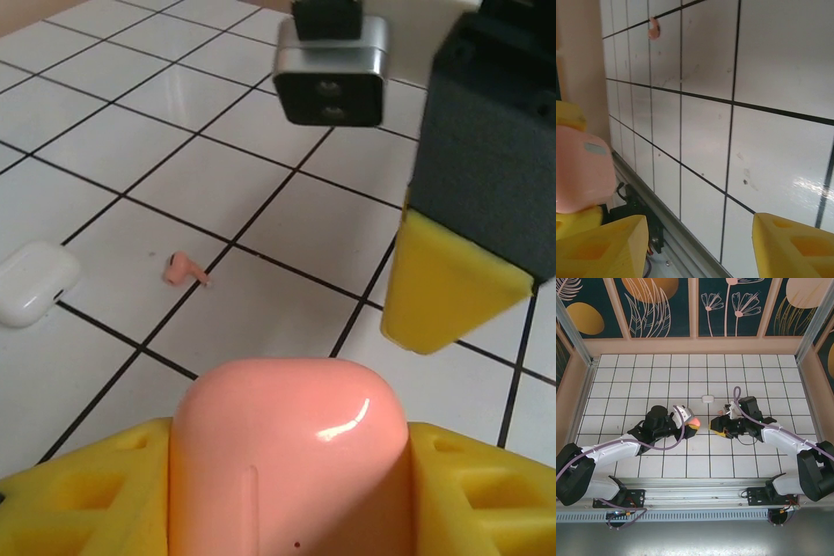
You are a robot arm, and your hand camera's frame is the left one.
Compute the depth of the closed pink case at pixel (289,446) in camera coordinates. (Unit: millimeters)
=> 75mm.
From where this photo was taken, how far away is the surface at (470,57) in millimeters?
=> 117mm.
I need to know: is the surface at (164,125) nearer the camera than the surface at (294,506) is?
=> No.
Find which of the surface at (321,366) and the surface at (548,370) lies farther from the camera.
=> The surface at (548,370).
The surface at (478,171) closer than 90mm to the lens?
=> No.
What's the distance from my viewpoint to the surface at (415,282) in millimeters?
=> 119mm.
